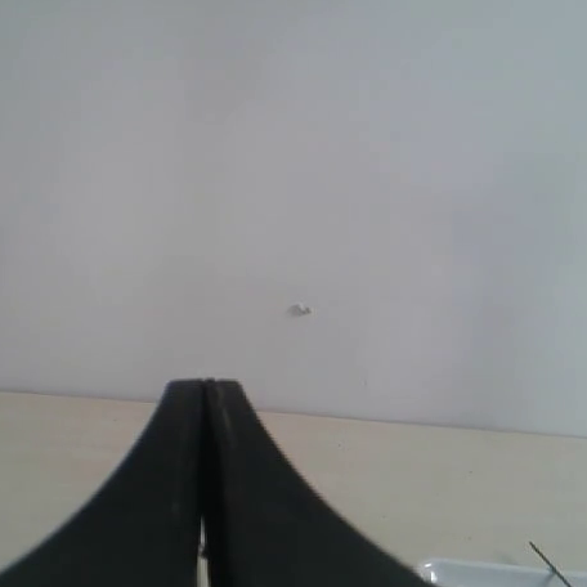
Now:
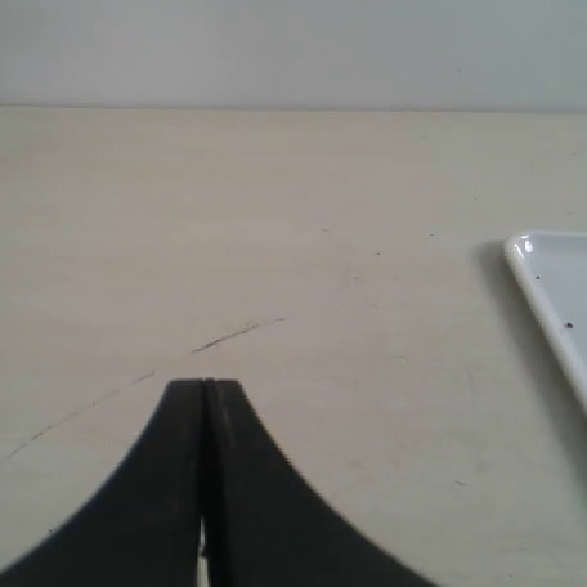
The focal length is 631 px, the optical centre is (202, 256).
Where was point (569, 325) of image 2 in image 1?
out of view
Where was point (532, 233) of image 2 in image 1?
[437, 561]
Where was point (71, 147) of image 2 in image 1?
[7, 436]
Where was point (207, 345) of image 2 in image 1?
out of view
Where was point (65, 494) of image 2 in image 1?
out of view
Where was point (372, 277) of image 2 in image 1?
out of view
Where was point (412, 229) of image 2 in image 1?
hidden
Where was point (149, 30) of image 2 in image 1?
[96, 329]
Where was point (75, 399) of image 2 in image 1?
out of view
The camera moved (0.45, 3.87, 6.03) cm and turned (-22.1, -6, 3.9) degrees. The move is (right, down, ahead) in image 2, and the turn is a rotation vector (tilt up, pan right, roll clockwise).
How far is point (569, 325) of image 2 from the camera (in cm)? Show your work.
Same point in image 1: out of view, so can't triangulate
Depth by eye ≈ 39.5 cm
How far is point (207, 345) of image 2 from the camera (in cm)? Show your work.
Same point in image 1: out of view, so can't triangulate
Depth by eye ≈ 38.4 cm
